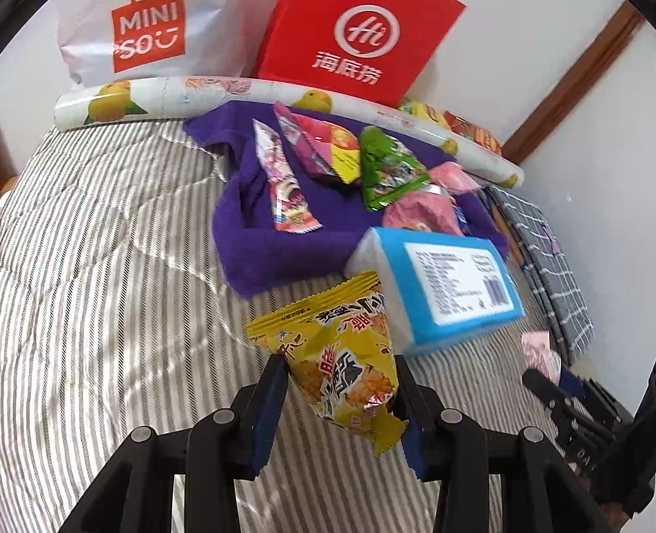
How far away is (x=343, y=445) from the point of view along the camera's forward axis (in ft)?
0.525

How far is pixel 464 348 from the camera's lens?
246 mm

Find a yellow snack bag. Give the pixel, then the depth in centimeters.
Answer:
(336, 347), 10.4 centimeters

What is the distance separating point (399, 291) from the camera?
176 mm

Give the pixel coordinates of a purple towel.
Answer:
(258, 245)

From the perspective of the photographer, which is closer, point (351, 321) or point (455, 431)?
point (455, 431)

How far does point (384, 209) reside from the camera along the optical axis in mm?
301

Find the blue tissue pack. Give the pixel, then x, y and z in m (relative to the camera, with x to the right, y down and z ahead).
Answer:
(452, 283), at (0.093, 0.012, 0.198)

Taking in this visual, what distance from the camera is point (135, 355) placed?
0.472 ft

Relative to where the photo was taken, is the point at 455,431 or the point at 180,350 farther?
the point at 180,350

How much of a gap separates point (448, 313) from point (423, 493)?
14.1cm

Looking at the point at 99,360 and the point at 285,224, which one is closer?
the point at 99,360

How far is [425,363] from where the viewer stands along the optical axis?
21.9cm

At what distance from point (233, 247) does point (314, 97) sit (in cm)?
23.9

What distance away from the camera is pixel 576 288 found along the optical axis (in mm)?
429

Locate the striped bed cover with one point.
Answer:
(86, 269)

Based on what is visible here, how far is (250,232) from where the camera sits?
0.179 metres

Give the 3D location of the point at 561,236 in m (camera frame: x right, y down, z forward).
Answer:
(0.612, -0.095, 0.561)

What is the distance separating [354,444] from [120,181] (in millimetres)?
296

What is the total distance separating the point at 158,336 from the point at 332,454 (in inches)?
5.38

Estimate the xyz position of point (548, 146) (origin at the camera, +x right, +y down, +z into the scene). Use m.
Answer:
(0.603, -0.349, 0.561)
